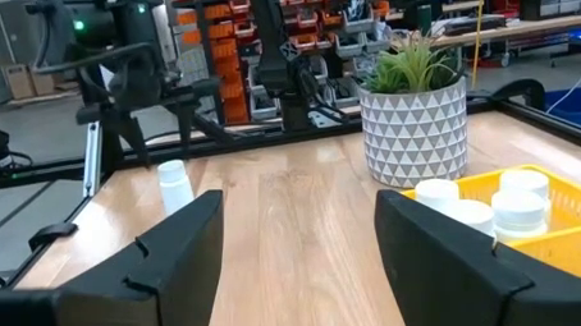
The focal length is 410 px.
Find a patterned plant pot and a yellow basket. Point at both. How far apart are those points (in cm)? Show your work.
Patterned plant pot: at (413, 122), depth ≈ 49.7 cm
Yellow basket: at (579, 246), depth ≈ 31.0 cm
Offset in the image plane ≈ 11.5 cm
Depth offset = 49.7 - 31.0 = 18.7 cm
Straight-line distance = sqrt(offset in the image plane^2 + depth offset^2) = sqrt(11.5^2 + 18.7^2) = 22.0 cm
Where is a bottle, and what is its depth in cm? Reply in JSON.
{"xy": [174, 183], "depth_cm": 54.2}
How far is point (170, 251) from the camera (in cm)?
7.0
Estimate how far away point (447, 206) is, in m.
0.34
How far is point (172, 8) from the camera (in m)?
2.46
